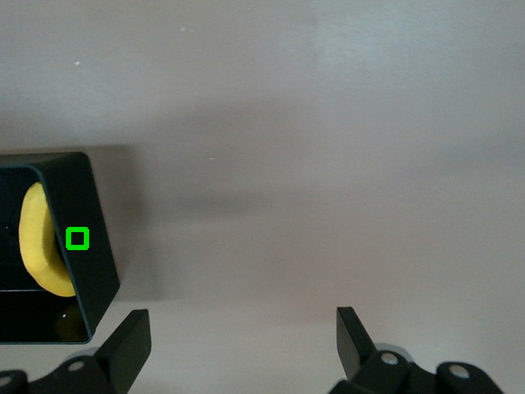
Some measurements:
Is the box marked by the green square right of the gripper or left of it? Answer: Left
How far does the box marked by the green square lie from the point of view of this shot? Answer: 38.8 cm
